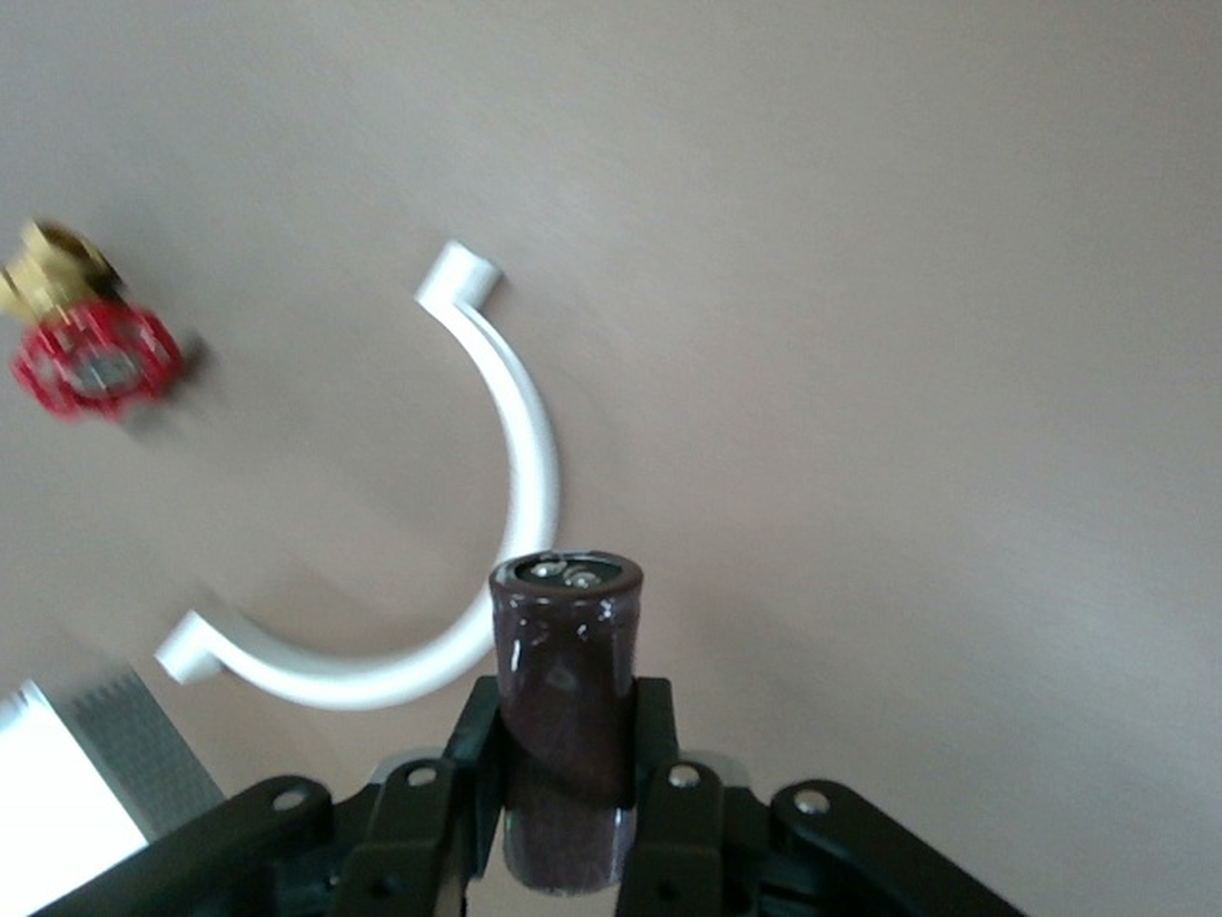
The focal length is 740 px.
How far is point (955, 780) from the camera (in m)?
0.267
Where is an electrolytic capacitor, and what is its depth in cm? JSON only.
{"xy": [568, 717], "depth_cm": 13.5}
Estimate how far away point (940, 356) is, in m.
0.257
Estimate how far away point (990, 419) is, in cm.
25.7
